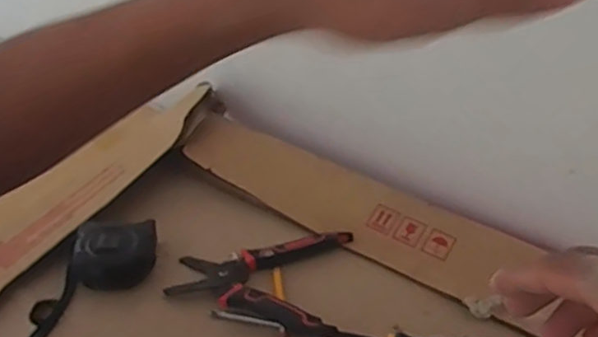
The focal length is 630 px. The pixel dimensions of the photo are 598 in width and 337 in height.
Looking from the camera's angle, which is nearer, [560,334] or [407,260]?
[560,334]

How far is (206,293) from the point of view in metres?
0.548

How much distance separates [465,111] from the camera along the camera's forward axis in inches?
23.85

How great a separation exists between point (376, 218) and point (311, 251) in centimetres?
7.2

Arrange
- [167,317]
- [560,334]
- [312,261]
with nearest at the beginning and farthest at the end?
1. [560,334]
2. [167,317]
3. [312,261]

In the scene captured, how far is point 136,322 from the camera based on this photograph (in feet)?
1.733

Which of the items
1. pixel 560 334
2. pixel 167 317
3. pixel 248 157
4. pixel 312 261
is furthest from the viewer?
pixel 248 157

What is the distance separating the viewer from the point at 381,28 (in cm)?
24.0

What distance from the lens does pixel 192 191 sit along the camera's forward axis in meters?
0.644

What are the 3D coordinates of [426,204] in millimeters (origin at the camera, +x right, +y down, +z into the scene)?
(122, 35, 601)

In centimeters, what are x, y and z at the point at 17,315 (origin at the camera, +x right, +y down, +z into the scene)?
(-23.4, 12.3, 52.6)

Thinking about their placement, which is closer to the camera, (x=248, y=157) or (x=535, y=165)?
(x=535, y=165)

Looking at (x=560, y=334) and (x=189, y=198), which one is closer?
(x=560, y=334)

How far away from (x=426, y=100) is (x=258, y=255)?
0.224 meters

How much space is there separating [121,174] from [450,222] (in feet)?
1.064

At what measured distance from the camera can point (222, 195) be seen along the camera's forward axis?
2.123ft

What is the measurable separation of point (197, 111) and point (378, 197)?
21.8 cm

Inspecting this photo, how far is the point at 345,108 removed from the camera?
68.1 cm

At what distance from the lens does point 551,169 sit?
1.858ft

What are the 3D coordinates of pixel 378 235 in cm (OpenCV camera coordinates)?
(7.6, 6.3, 59.7)

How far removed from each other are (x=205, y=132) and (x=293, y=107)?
0.340 ft

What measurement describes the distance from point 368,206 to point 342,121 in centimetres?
11.3

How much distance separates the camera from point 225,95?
76.5 centimetres
